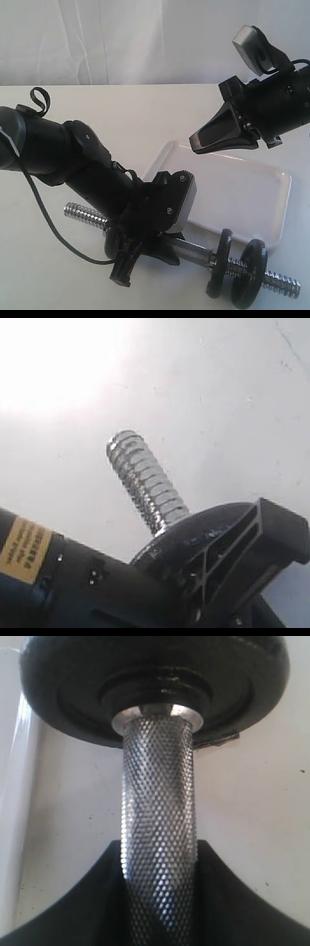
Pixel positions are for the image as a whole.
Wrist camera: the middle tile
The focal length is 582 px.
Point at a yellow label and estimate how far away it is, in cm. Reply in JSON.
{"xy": [22, 549], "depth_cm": 21.3}
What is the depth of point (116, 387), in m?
0.44
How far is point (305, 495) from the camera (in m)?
0.32
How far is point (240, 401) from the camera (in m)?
0.36
